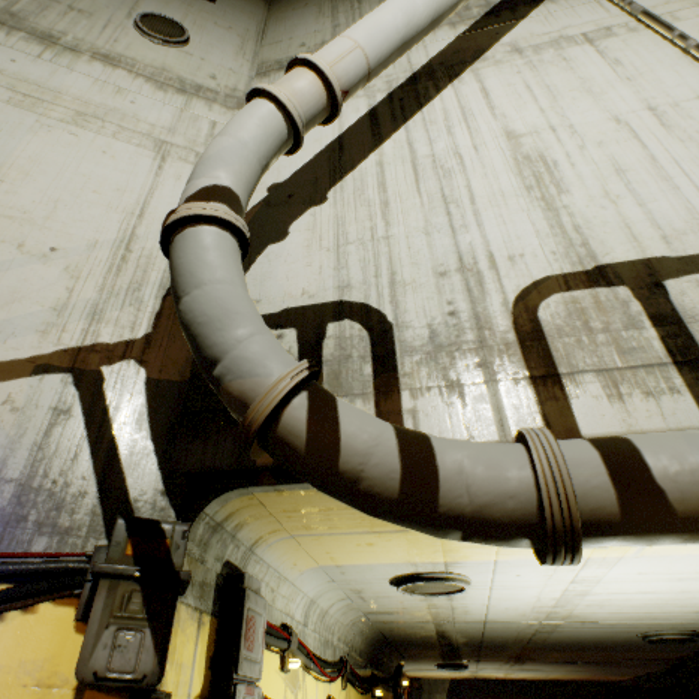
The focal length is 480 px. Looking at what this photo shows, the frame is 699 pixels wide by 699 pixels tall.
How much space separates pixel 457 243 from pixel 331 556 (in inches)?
126

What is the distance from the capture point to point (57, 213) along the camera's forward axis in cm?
417

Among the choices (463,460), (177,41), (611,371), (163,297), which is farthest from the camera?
(177,41)

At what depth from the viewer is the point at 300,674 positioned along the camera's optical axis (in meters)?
5.38

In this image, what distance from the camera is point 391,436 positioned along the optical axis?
2578mm

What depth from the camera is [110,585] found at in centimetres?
260

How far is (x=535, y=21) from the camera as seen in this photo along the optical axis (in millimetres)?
6322

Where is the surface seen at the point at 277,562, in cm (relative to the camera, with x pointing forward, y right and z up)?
(461, -70, -199)

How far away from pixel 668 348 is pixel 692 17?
4783mm

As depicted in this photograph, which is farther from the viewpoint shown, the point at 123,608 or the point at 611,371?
the point at 611,371

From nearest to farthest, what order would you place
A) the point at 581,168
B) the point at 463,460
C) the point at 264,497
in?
the point at 463,460 < the point at 264,497 < the point at 581,168

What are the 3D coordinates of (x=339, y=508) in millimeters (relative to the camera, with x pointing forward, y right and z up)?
(3722, -99, -1190)

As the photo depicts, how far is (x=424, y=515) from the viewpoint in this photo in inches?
96.3

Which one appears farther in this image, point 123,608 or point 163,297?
point 163,297

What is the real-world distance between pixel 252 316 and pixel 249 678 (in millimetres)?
2699

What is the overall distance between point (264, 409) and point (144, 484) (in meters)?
1.37

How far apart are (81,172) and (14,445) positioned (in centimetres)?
294

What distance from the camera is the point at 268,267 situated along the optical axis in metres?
4.48

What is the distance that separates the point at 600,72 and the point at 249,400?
5362 millimetres

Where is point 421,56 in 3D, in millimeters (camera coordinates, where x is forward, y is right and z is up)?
(6403, 959, 4008)

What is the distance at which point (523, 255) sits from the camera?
3.99 metres

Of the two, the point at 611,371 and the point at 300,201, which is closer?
the point at 611,371

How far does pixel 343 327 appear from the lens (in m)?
3.89
